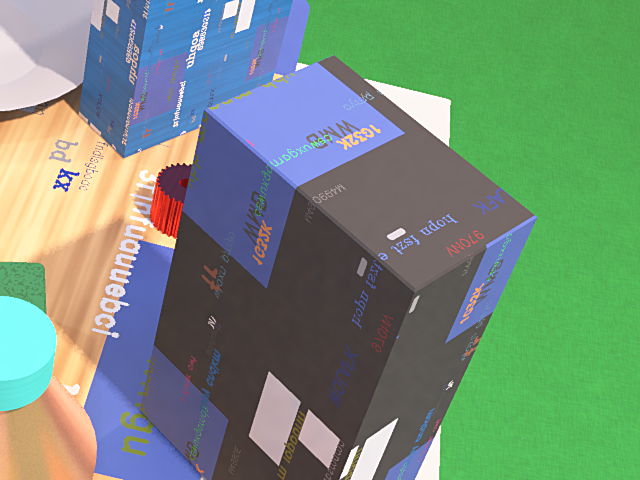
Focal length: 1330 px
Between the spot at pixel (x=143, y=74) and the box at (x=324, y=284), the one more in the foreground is the box at (x=324, y=284).
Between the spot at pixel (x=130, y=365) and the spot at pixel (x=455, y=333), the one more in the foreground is the spot at pixel (x=455, y=333).
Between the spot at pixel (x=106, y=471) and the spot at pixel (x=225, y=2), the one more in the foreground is the spot at pixel (x=106, y=471).
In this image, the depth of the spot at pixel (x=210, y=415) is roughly 515 mm.
